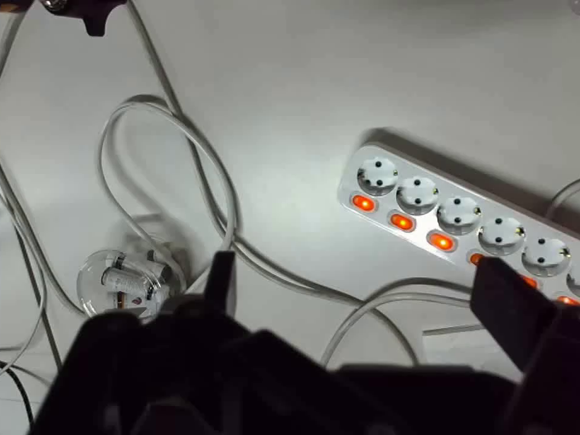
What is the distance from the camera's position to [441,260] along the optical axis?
494mm

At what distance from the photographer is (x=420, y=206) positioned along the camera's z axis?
0.447 m

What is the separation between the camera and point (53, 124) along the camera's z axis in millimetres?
552

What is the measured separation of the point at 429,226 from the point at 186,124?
0.292 metres

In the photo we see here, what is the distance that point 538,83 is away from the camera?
420mm

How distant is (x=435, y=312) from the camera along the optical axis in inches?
20.29

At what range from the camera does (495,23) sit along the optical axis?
41.3cm

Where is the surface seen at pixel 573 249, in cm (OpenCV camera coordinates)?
(25.8, 3.0, 41.4)

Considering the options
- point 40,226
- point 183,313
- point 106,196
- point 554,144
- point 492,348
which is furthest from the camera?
point 40,226

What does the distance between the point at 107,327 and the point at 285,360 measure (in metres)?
0.044

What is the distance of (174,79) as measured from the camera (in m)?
0.500

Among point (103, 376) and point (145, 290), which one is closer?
point (103, 376)

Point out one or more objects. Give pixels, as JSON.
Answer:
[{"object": "clear cup", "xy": [127, 281]}]

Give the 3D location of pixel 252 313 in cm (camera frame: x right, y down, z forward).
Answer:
(-4.9, 12.5, 57.4)

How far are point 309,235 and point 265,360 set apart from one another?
0.434 m

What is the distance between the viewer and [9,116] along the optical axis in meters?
0.563

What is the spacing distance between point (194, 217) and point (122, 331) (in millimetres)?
454

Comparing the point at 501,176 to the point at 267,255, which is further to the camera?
the point at 267,255
